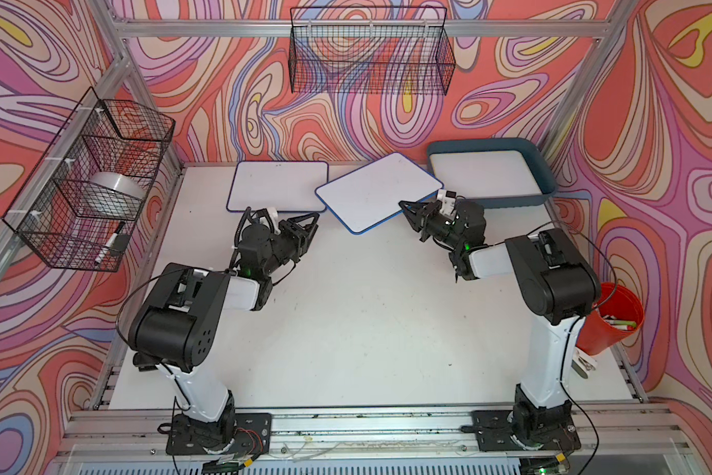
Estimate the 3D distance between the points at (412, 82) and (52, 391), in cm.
107.1
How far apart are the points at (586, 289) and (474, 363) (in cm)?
37.9
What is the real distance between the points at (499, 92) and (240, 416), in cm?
103.7
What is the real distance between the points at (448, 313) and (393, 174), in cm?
39.5
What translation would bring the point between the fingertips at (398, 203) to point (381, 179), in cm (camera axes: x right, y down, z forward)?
-3.3, -6.9, 9.5
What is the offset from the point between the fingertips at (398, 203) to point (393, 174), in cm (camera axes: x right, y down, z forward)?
0.1, -8.1, 10.0
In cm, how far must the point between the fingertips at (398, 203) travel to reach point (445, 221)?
13.6
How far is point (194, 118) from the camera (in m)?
1.129
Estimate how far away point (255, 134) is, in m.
1.177
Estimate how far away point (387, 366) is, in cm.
84.2
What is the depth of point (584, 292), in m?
0.549
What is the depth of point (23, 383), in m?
0.652
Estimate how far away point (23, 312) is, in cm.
66.8
